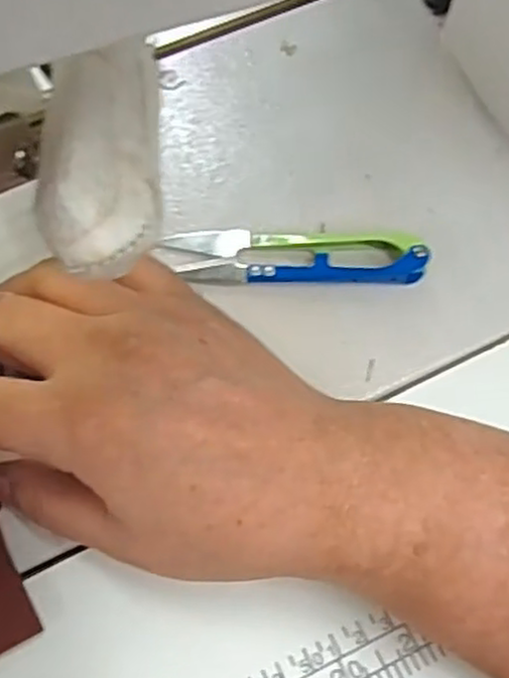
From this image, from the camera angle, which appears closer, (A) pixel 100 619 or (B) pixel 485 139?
(A) pixel 100 619

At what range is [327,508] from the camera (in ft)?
0.656

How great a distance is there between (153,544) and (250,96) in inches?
8.00

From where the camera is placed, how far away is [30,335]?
228 mm

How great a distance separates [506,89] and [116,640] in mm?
258

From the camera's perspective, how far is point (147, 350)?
0.715 ft

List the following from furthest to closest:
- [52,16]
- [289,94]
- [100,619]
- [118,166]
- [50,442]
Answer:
1. [289,94]
2. [100,619]
3. [50,442]
4. [118,166]
5. [52,16]

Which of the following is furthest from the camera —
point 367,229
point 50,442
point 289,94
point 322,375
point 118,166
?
point 289,94

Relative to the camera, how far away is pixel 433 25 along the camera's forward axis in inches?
13.48

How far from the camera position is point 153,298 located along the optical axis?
9.39 inches

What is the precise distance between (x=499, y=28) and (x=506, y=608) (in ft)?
0.730

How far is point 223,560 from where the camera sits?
20.3 centimetres

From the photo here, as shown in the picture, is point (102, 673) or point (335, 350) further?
point (335, 350)

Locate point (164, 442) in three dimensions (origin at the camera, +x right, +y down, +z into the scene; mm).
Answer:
(-25, 29, 205)

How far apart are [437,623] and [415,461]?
0.149ft

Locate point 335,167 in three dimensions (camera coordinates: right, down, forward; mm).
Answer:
(33, -70, 312)

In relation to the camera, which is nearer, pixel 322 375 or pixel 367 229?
pixel 322 375

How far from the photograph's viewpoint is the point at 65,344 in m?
0.225

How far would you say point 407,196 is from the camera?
0.303m

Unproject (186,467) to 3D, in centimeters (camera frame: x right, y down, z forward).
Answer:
(-1.9, 3.6, 20.3)

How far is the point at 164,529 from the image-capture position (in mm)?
202

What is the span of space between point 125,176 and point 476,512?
0.124 metres

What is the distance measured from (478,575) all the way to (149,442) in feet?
0.320
